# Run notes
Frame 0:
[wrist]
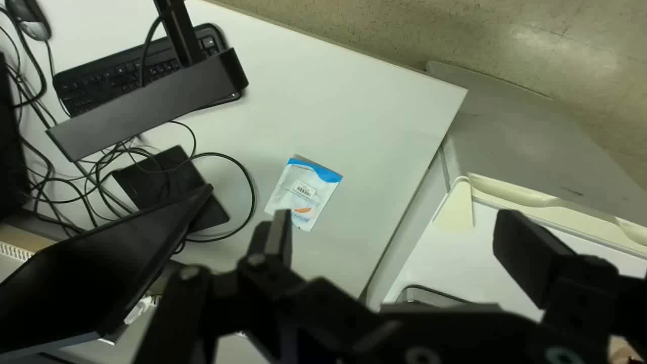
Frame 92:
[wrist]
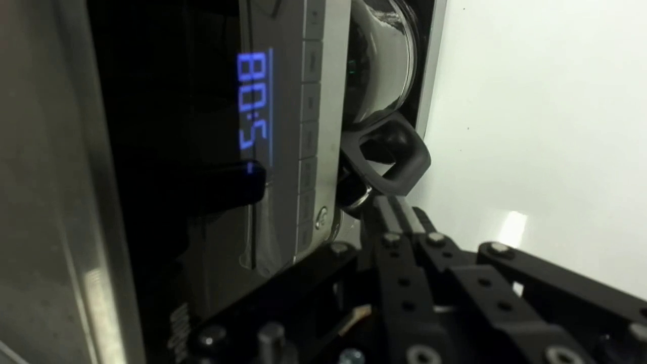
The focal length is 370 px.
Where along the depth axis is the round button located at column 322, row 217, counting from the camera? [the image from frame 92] approximately 19.4 centimetres
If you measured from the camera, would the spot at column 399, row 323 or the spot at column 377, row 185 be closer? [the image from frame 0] the spot at column 399, row 323
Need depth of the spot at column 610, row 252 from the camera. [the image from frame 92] approximately 36.0 centimetres
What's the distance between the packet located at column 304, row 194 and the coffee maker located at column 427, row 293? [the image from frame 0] approximately 37.1 centimetres
